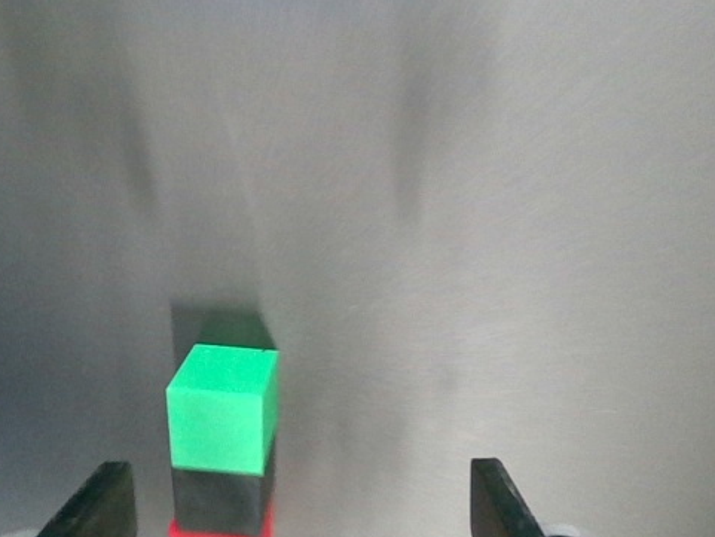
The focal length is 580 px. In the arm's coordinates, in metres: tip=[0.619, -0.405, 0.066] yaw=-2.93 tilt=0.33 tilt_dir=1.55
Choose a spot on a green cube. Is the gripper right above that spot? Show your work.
Green cube: at (222, 393)
Where the gripper would land: (328, 363)
Offset right in the picture ≈ -0.031 m
Offset up in the picture ≈ 0.013 m, after correcting for the viewing angle (in raw pixels, the point is below the landing spot)
Picture right, in the arm's axes = (cos(yaw), sin(yaw)) = (cos(-2.93), sin(-2.93)) = (-0.978, -0.210)
Picture up, in the arm's axes = (-sin(yaw), cos(yaw)) = (0.210, -0.978)
Move = offset right × picture right + offset up × picture up = -0.031 × (-0.978, -0.210) + 0.013 × (0.210, -0.978) = (0.033, -0.006) m
Target = tip + move = (0.619, -0.405) + (0.033, -0.006) = (0.652, -0.411) m
Length of the move = √(0.033² + (-0.006)²) = 0.034 m
Lined up (within 0.02 m)? 0.034 ≥ 0.02, so no
